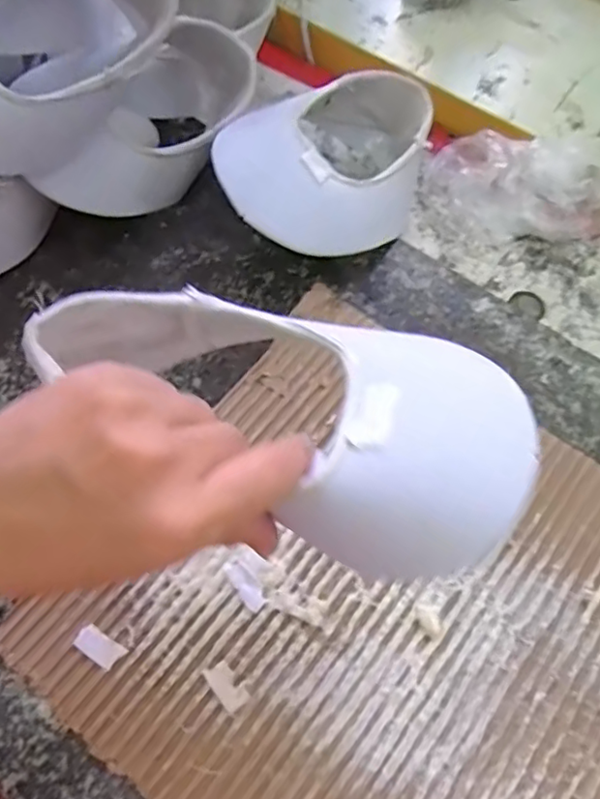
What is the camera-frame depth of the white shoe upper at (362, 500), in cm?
23.7
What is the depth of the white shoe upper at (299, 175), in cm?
42.2
